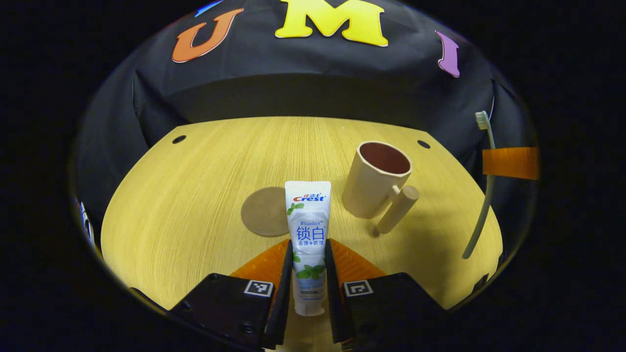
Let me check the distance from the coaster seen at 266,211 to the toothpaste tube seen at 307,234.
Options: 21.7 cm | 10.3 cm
10.3 cm

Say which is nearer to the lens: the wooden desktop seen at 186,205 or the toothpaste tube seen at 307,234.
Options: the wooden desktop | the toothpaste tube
the toothpaste tube

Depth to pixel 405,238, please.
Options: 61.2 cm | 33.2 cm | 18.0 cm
18.0 cm

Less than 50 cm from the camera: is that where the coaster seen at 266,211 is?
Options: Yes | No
Yes

